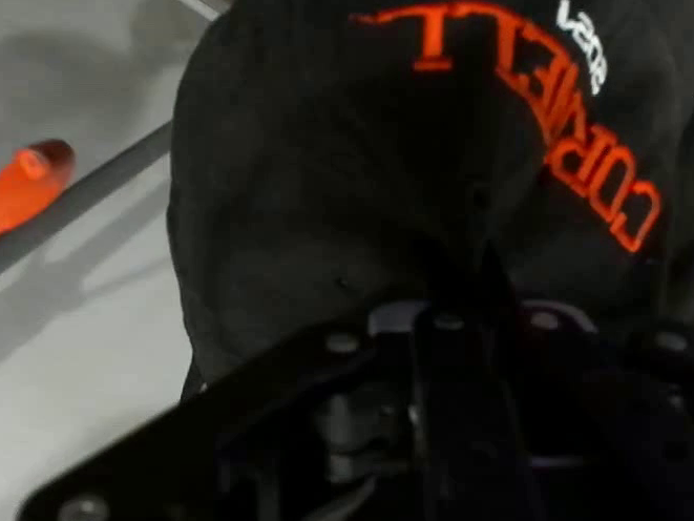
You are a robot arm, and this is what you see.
In this picture, how far from the camera is point (x=106, y=56), in cm? Just the number.
117.7
Give a pixel on the black cap, and its distance along the optical axis in cm. (Use 'not visible' if it's out of view.)
(x=293, y=181), 16.5 centimetres
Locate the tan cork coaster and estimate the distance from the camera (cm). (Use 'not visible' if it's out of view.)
not visible
